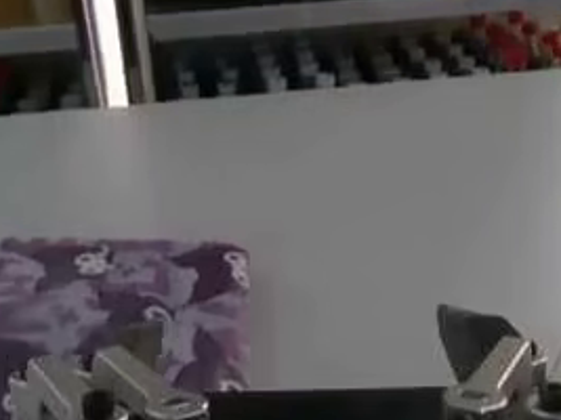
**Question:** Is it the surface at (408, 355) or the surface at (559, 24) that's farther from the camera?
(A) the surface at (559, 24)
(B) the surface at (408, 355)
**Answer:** A

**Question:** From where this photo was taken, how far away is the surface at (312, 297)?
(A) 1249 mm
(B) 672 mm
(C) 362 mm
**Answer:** C

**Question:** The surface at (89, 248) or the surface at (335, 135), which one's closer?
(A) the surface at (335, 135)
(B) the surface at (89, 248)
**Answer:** B

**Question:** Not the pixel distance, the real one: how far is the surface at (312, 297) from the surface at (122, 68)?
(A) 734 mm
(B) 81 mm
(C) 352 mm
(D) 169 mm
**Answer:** A

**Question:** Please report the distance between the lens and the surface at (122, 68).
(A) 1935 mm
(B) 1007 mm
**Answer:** B

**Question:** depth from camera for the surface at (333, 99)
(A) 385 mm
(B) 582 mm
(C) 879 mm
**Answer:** B

